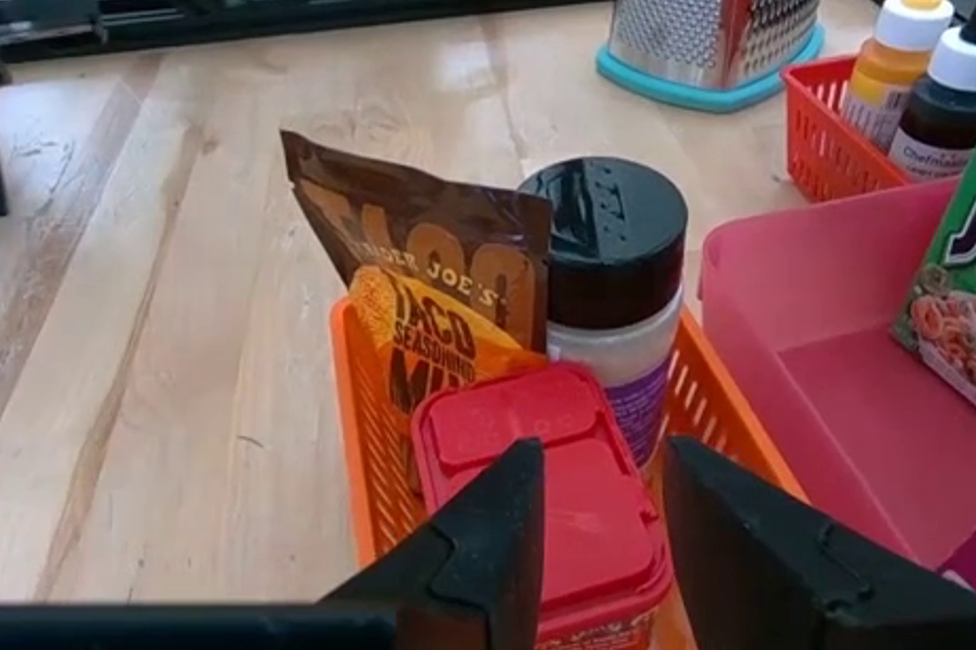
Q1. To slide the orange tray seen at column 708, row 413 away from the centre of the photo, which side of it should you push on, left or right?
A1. left

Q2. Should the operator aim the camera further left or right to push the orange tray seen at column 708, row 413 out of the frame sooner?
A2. left

